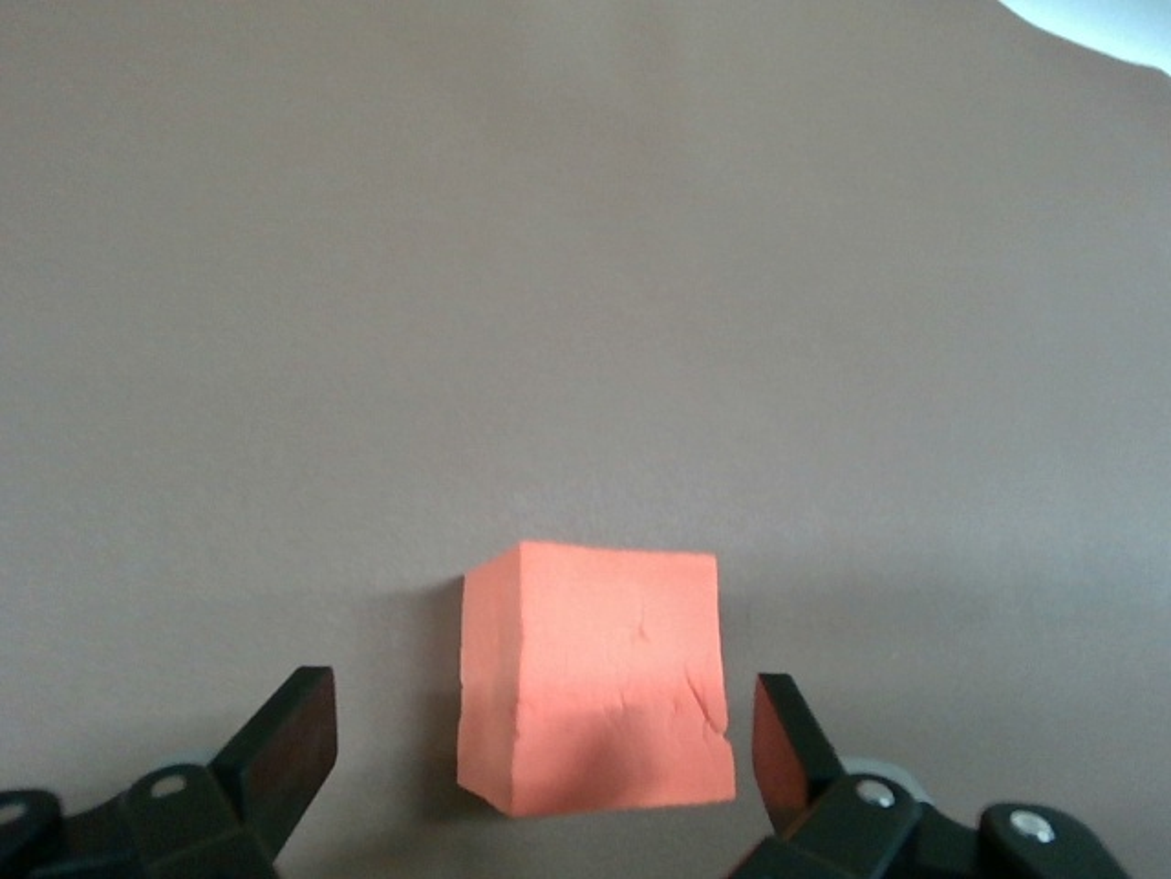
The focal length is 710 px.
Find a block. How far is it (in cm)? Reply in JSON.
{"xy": [591, 667], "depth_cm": 16.7}
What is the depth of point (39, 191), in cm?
20.9
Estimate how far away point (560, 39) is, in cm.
30.8
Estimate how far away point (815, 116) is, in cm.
35.6
